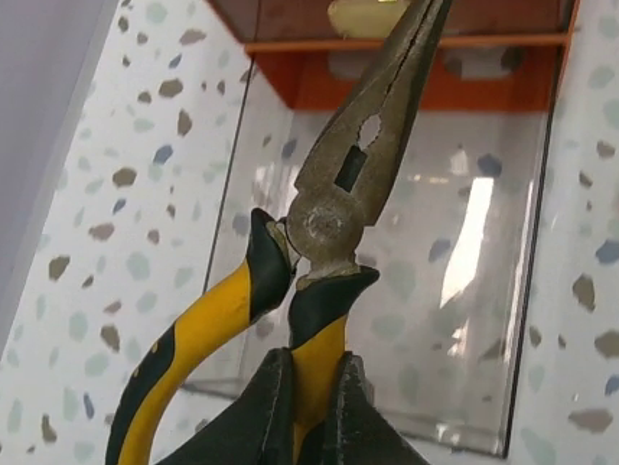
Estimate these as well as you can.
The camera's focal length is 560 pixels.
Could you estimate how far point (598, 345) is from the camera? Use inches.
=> 11.1 inches
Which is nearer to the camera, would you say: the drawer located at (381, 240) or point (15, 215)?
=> the drawer located at (381, 240)
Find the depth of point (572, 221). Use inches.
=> 11.9 inches
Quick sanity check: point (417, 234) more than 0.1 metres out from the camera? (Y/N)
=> Y
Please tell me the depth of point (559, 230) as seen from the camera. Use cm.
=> 30.3 centimetres
